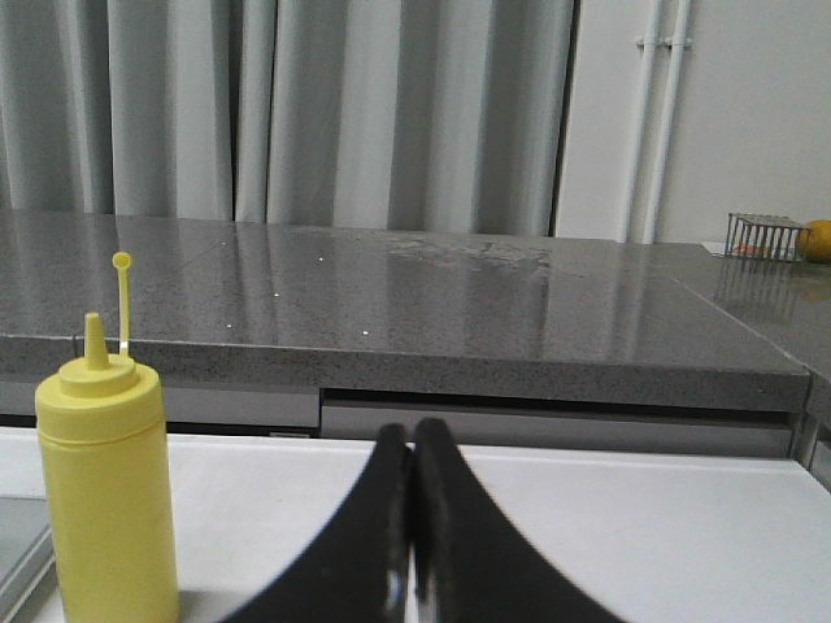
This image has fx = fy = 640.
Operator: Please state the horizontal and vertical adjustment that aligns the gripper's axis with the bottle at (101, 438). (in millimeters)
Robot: Move the gripper 161 mm left and 111 mm down.
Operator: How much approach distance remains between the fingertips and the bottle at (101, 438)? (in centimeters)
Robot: 18.1 cm more.
